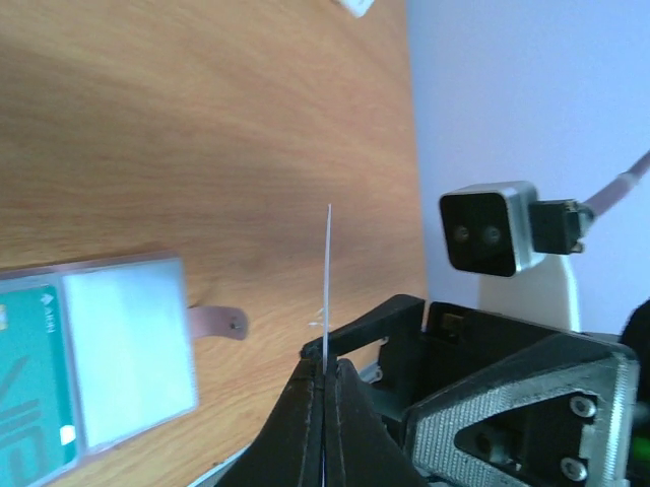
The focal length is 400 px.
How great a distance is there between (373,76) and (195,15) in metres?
0.34

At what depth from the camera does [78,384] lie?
0.19 m

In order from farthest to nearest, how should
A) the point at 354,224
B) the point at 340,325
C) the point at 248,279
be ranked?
1. the point at 354,224
2. the point at 340,325
3. the point at 248,279

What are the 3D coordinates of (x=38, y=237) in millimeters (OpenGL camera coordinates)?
(-139, 1, -193)

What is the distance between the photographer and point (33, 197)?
0.633 feet

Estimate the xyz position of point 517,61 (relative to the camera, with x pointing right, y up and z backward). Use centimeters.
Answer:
(33.5, 30.7, -67.6)

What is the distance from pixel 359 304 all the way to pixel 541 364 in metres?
0.36

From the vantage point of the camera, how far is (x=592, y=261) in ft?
2.06

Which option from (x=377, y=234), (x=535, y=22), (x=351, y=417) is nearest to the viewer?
(x=351, y=417)

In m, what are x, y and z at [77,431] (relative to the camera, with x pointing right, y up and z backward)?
(-0.119, -0.093, -0.192)

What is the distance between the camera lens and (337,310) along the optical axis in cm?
44.0

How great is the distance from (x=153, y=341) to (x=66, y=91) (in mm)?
144

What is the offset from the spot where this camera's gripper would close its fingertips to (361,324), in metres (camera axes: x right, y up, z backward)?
(0.018, -0.006, -0.093)

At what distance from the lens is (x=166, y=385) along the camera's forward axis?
0.23 meters

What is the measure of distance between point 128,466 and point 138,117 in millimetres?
206

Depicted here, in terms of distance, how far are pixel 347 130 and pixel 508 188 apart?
34.1 centimetres

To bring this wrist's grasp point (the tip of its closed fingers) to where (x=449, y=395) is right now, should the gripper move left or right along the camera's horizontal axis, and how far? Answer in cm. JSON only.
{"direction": "right", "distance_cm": 3.9}

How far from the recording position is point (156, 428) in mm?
241

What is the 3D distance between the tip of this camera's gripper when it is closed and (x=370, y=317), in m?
0.10

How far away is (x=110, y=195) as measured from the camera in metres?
0.23

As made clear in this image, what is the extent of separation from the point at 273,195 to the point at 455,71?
54.3 cm

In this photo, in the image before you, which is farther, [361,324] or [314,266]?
[314,266]

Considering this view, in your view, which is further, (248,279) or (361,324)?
(248,279)

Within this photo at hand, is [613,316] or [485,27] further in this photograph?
[485,27]

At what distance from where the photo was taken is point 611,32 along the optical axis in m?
0.61

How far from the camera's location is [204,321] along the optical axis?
278 mm

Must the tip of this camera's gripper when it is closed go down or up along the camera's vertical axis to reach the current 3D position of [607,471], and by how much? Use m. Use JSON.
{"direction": "down", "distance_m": 0.041}
